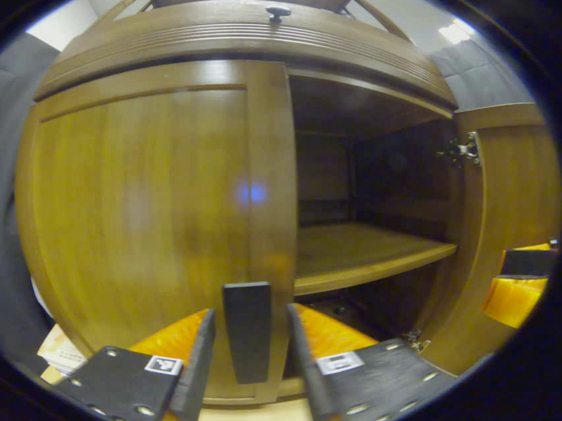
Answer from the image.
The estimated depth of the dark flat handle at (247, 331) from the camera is 11.5 centimeters.
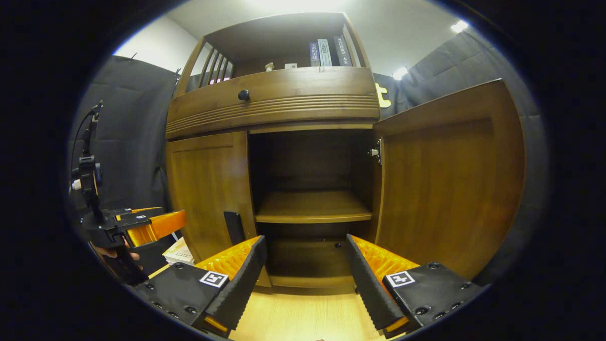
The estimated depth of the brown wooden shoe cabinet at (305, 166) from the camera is 69.2 centimeters.
